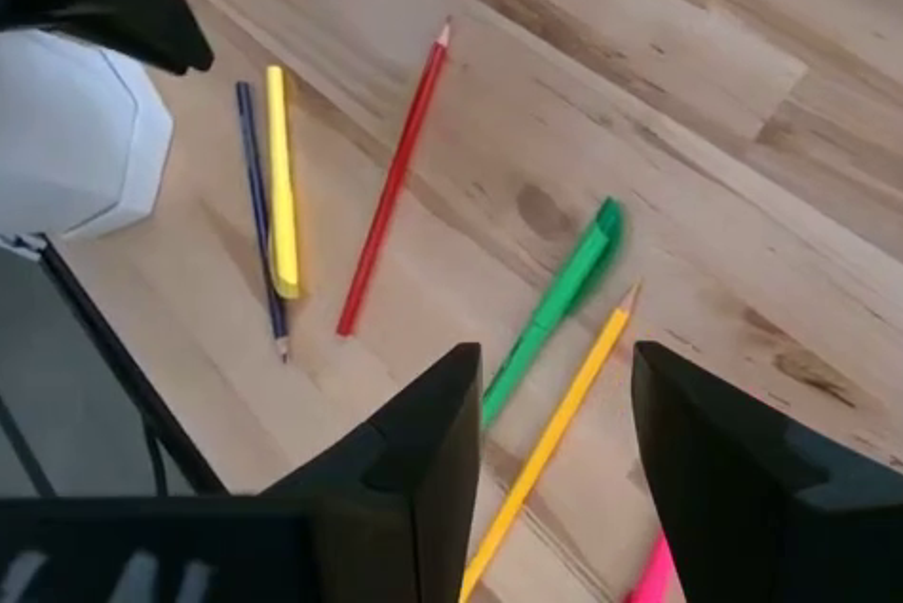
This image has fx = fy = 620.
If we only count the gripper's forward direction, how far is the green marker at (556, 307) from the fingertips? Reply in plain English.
Counting only the direction the gripper points, the green marker at (556, 307) is ahead of the jaw tips by 0.150 m.
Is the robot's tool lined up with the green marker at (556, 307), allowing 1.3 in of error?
No
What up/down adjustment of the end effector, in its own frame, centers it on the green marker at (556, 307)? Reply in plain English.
The up/down move of the end effector in its own frame that lines it up with the green marker at (556, 307) is 0.057 m down.
